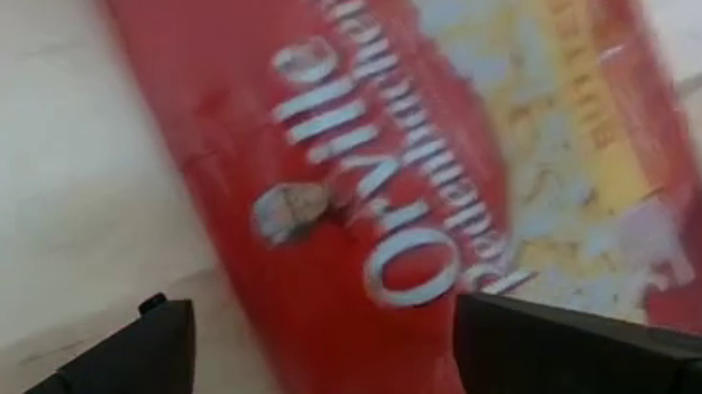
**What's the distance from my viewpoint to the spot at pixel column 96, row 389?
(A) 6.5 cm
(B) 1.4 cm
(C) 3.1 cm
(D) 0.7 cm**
A

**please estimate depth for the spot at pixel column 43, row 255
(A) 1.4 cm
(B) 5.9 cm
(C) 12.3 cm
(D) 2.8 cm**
C

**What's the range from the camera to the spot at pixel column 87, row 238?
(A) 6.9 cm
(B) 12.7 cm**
B

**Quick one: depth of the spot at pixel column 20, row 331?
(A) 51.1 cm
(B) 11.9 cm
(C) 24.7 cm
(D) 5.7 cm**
B

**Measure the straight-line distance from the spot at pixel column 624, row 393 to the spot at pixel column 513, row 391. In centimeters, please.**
2.0 cm.

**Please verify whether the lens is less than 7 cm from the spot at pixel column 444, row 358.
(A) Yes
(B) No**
B

